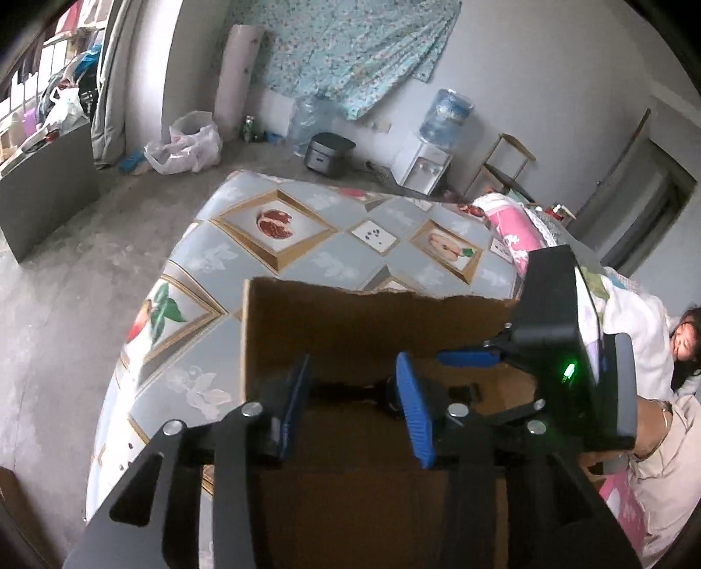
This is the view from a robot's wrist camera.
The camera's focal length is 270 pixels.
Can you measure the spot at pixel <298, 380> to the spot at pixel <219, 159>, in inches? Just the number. 58.6
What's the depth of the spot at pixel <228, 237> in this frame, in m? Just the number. 0.297
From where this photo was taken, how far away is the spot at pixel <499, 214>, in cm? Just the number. 63.3
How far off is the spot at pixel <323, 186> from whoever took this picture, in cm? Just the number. 44.5
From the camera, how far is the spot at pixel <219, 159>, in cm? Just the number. 118.1
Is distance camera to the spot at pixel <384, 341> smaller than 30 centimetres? yes
